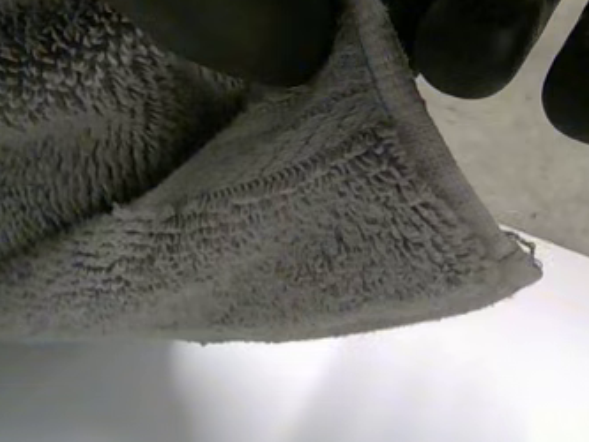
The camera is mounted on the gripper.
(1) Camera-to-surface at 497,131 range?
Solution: 60.2 cm.
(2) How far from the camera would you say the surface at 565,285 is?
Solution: 53.3 cm.
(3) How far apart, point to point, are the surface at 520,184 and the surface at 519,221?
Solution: 3.5 cm.
